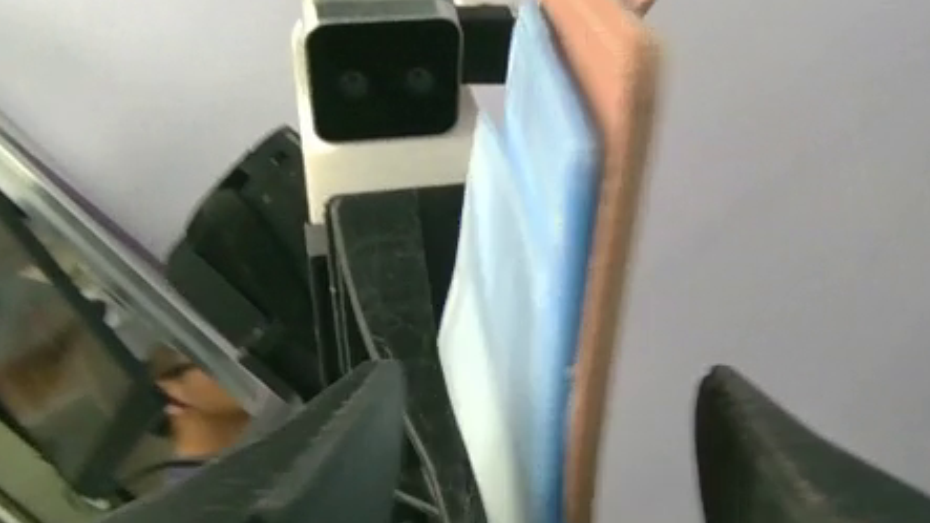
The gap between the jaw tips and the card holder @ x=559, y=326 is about 0.044 metres.
